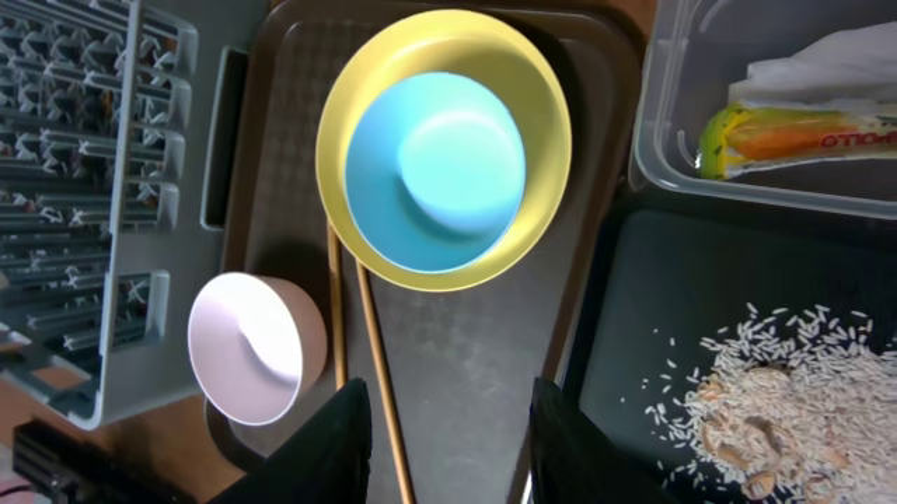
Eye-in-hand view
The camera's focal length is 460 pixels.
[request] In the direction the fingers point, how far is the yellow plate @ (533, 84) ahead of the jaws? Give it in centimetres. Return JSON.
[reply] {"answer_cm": 23.1}
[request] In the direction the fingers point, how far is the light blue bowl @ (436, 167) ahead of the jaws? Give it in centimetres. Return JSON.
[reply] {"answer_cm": 24.3}
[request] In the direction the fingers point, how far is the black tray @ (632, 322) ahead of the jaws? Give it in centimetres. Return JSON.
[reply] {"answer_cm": 16.5}
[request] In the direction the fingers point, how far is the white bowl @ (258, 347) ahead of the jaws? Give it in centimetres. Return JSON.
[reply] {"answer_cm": 25.3}
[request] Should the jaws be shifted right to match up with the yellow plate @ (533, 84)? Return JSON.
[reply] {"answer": true}
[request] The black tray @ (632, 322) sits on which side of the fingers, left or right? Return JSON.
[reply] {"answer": "right"}
